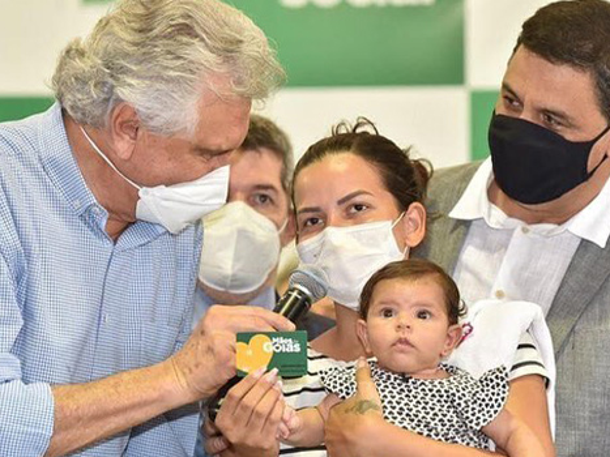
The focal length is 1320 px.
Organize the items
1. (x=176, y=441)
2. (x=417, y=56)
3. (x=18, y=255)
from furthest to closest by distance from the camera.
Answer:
(x=417, y=56)
(x=176, y=441)
(x=18, y=255)

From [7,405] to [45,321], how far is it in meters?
0.24

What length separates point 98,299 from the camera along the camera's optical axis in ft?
8.89

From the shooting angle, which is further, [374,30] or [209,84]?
[374,30]

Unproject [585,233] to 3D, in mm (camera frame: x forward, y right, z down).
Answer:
(3146, 671, 11)

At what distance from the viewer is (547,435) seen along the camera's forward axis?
2.71 meters

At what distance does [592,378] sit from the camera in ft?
9.80

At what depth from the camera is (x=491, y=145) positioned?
3.19 m

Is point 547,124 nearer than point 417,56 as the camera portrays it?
Yes

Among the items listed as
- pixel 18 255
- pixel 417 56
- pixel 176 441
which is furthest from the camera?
pixel 417 56

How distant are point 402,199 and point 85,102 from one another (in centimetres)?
81

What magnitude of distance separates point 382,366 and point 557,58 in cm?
90

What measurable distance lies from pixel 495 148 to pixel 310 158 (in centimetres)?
45

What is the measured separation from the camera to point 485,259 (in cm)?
323

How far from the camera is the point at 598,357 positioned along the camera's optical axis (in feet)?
9.84

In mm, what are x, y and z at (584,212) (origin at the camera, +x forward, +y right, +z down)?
(3183, 676, -40)

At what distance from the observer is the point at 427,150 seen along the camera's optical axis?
431cm

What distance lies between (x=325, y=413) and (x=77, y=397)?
1.80 feet

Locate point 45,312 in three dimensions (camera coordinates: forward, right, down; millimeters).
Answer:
(2578, -509, 165)

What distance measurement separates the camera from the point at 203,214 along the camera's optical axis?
2793 mm

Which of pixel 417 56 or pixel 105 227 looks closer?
pixel 105 227

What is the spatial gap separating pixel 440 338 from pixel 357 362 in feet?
0.61

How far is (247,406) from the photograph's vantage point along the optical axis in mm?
2518
